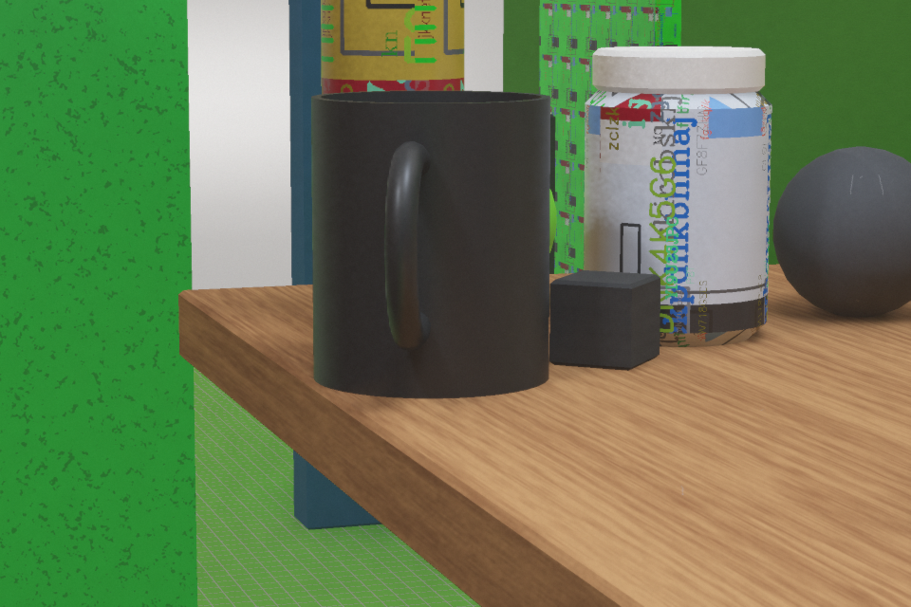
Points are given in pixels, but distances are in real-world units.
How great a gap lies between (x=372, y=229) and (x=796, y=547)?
0.736ft

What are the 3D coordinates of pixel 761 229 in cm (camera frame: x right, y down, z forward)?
(11.1, -2.7, 81.3)

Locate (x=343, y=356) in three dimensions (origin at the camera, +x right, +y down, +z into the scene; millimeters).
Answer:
(-36, 17, 720)

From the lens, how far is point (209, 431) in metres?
4.01

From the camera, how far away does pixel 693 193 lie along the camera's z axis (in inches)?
31.27

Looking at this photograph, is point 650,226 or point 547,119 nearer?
point 547,119

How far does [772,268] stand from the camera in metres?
1.02

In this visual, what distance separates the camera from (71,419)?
231.2 centimetres

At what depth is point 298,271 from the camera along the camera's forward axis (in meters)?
3.27

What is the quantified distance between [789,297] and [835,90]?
3.76 metres

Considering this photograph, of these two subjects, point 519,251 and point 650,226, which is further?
point 650,226

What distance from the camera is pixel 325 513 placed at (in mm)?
3298

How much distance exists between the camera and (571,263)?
3488 mm

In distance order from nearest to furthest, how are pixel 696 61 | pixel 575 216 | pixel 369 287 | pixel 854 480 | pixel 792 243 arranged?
pixel 854 480, pixel 369 287, pixel 696 61, pixel 792 243, pixel 575 216

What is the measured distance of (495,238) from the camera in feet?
2.33

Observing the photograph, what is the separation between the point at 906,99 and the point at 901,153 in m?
0.11

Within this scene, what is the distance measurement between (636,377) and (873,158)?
16.7cm

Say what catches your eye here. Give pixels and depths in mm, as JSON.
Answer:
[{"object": "mug", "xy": [436, 242], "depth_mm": 703}, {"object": "ball", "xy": [848, 231], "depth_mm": 843}]
